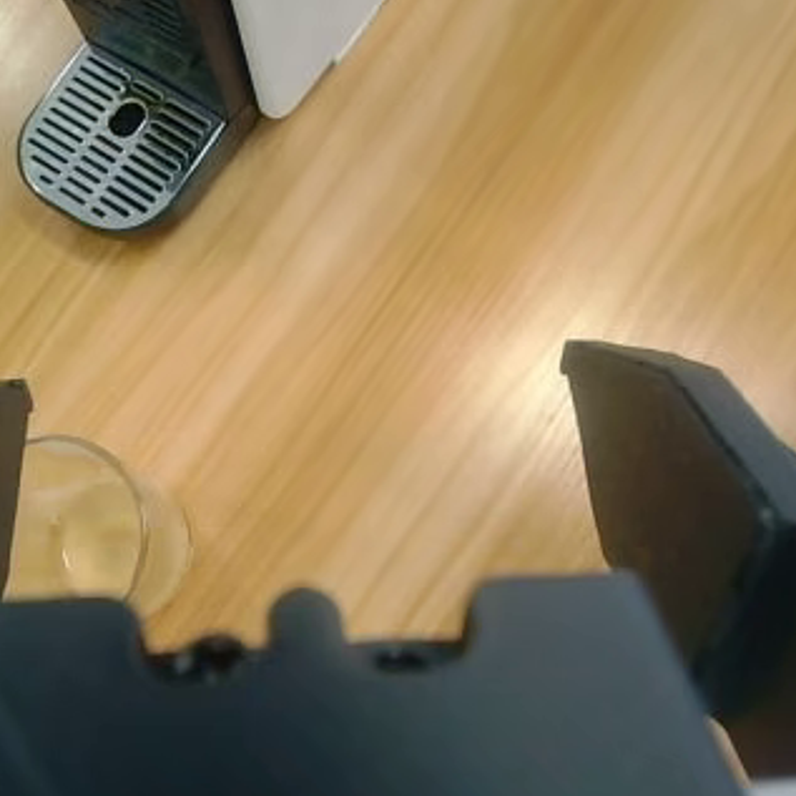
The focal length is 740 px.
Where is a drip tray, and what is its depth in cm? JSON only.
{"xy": [111, 146], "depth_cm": 34.0}
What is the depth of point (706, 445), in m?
0.087
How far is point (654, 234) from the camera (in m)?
0.334
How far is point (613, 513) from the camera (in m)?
0.110
